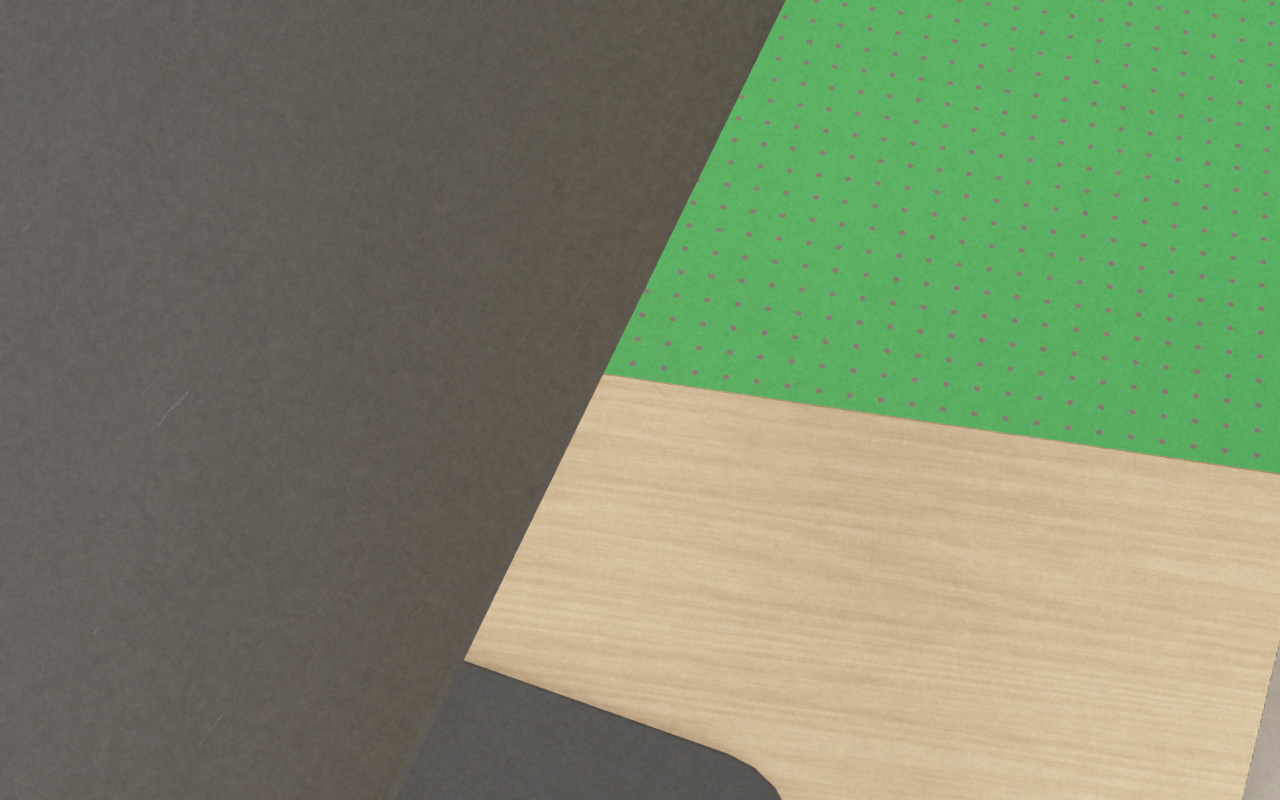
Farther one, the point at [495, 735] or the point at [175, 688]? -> Farther: the point at [495, 735]
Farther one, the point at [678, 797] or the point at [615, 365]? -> Farther: the point at [615, 365]
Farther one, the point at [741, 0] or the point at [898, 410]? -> Farther: the point at [898, 410]
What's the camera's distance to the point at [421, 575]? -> 65.8cm, roughly.
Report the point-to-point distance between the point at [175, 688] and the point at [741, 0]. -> That's roughly 33.7cm.
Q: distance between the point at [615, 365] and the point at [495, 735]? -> Looks like 99.6cm.
